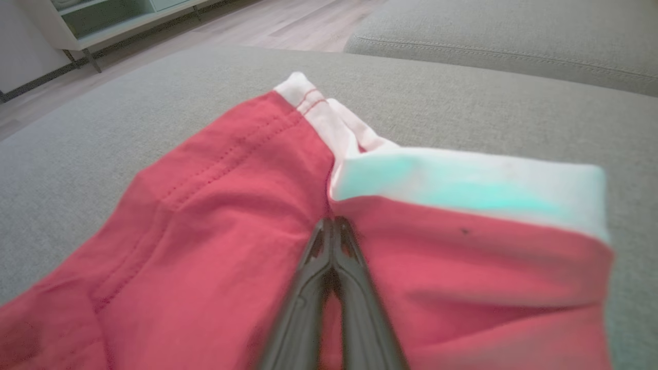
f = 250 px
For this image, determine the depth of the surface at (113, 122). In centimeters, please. 23.0
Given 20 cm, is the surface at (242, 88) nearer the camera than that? no
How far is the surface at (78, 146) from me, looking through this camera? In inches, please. 8.2
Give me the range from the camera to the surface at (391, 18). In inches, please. 17.3
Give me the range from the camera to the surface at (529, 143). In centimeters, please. 14.6
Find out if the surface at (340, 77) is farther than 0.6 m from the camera no
